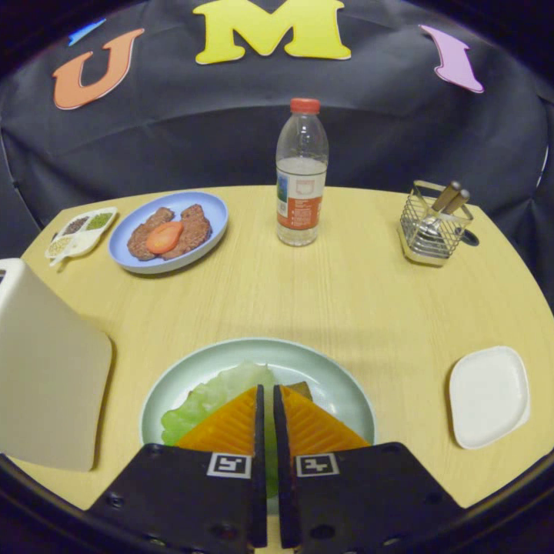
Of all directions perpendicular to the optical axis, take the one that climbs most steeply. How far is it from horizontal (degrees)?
40
